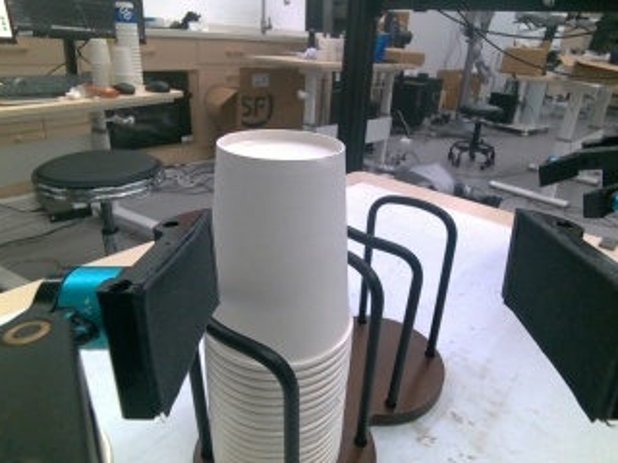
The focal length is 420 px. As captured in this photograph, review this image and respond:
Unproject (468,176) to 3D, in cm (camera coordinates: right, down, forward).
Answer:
(114.7, -39.6, 296.6)

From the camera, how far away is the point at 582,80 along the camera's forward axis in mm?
2144

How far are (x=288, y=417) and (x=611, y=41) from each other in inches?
123.09

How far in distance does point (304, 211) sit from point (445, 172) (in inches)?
84.27

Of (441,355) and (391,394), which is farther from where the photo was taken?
(441,355)

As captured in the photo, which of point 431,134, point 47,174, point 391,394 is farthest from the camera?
point 431,134

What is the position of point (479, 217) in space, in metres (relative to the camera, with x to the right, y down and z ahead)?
(0.268, -0.023, 0.647)

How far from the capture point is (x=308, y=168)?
158mm

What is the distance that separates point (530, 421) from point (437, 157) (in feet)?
10.529

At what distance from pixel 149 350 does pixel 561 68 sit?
9.551 feet

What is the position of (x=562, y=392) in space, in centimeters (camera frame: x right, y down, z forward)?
(19.6, 12.4, 31.3)

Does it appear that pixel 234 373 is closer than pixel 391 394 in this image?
Yes

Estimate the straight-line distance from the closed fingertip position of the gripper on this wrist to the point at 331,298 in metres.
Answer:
0.077

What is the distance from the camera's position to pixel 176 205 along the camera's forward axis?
222.6 centimetres

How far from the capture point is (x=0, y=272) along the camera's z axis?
146.4 centimetres

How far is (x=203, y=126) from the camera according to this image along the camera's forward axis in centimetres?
290.2

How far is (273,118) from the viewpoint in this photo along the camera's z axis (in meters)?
2.760

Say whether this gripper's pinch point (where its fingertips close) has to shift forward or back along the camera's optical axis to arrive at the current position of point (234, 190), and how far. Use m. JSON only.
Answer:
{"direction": "forward", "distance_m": 0.052}

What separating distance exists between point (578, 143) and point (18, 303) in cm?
301.0

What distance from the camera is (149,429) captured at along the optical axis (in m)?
0.274

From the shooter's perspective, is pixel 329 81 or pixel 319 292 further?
pixel 329 81

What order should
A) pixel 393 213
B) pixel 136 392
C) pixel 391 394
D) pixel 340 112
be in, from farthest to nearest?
pixel 340 112, pixel 393 213, pixel 391 394, pixel 136 392

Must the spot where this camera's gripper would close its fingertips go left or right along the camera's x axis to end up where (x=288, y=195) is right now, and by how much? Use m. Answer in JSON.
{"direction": "left", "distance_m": 0.022}

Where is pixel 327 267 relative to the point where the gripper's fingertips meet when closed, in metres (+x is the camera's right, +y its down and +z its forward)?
(-0.006, 0.013, 0.064)

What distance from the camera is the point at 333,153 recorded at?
0.172 m

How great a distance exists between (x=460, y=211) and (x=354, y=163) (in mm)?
943

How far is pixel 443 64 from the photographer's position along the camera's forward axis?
15.981 ft
